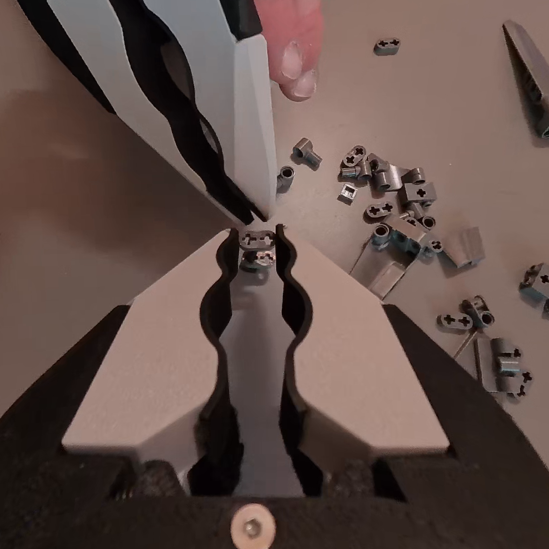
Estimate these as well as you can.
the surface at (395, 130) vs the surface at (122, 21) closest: surface at (122, 21)
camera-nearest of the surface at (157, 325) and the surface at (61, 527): surface at (61, 527)
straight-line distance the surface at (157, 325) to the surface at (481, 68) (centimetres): 25.5
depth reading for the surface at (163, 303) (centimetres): 9.3
